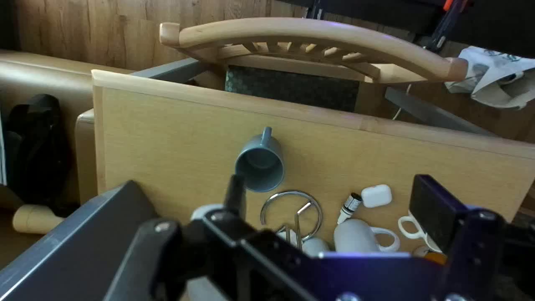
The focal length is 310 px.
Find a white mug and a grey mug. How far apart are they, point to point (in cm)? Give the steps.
White mug: at (358, 235), depth ≈ 60.1 cm
Grey mug: at (260, 163), depth ≈ 62.1 cm
Difference in the image plane ≈ 23.9 cm
Depth difference = 62.1 − 60.1 = 2.0 cm
Distance = √(difference in the image plane² + depth difference²) = √(23.9² + 2.0²) = 24.0 cm
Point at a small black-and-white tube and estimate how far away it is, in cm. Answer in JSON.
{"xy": [349, 207], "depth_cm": 62.8}
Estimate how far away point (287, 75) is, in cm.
87.3
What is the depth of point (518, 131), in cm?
140.5
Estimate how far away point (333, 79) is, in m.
0.877
